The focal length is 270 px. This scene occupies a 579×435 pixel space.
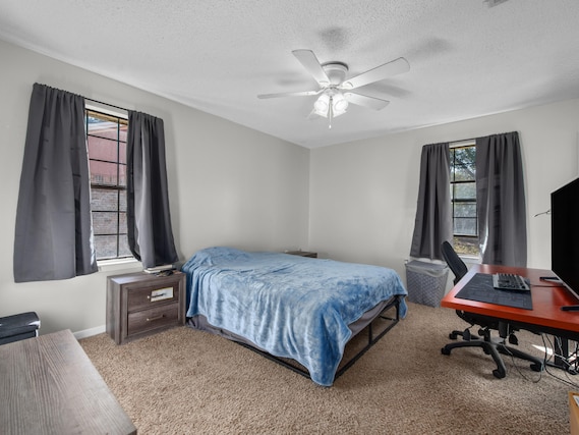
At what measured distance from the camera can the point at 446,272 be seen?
3.78m

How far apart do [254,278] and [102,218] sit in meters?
1.89

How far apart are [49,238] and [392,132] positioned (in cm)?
455

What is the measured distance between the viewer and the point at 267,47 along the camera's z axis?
2242 mm

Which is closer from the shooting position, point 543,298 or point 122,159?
point 543,298

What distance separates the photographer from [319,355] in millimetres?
1945

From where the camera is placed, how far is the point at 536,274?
219cm

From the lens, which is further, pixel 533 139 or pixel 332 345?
pixel 533 139

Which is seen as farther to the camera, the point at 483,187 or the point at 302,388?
the point at 483,187

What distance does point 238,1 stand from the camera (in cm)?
178

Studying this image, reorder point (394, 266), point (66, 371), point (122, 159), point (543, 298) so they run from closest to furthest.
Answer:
1. point (66, 371)
2. point (543, 298)
3. point (122, 159)
4. point (394, 266)

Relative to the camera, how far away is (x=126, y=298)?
101 inches

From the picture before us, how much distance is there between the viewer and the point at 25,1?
1.79 metres

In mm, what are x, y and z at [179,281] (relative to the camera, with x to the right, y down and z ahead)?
(-1187, 690, 2947)

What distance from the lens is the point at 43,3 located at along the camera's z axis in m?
1.81

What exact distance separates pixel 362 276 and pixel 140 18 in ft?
9.16

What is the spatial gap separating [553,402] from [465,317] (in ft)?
2.20

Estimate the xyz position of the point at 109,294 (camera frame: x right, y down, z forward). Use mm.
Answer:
(-1812, 776, 2737)

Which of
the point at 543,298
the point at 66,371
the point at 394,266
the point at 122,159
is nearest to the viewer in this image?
the point at 66,371

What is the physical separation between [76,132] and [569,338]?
369cm

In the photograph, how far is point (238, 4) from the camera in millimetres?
1801

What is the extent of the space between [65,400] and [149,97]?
123 inches

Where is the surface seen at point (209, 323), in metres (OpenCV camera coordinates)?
(-0.83, 1.08, 2.81)
